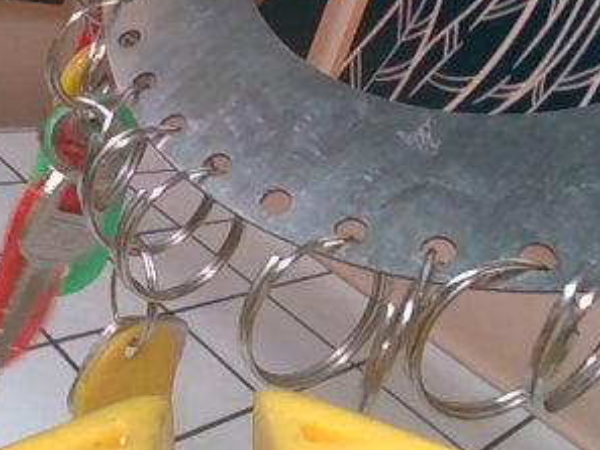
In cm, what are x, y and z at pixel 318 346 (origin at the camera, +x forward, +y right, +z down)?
(60.9, 1.2, 8.8)

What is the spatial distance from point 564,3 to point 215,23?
1.825 feet

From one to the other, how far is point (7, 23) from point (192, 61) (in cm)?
74.0

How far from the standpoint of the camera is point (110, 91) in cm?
13.4

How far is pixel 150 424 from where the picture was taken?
0.08 metres

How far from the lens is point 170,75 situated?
4.92 inches

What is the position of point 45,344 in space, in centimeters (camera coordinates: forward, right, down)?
(48.9, -15.8, 7.4)

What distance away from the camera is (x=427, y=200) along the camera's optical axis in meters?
0.11

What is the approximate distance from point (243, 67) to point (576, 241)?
54 millimetres

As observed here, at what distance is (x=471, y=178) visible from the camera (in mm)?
107

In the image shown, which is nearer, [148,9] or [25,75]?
[148,9]

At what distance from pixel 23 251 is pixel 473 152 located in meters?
0.09

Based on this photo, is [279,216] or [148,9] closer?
[279,216]

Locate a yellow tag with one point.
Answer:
(130, 366)

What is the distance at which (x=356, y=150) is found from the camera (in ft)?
0.37

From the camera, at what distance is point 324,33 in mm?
759

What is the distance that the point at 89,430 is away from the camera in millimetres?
81

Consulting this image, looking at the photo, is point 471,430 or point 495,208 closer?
point 495,208
